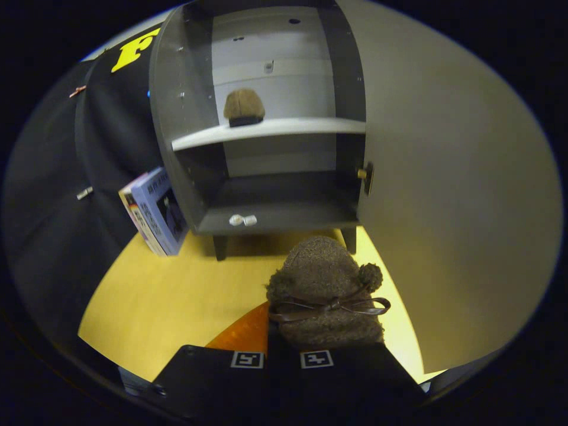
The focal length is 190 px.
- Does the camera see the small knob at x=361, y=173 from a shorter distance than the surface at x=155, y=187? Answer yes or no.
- Yes
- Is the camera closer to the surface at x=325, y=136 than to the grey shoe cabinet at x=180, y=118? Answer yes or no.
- No
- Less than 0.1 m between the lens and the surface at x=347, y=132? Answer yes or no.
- No
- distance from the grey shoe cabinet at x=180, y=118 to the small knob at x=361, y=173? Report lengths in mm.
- About 369 mm apart.
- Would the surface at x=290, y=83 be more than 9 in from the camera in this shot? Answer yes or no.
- Yes
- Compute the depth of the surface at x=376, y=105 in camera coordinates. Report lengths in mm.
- Looks like 226 mm.
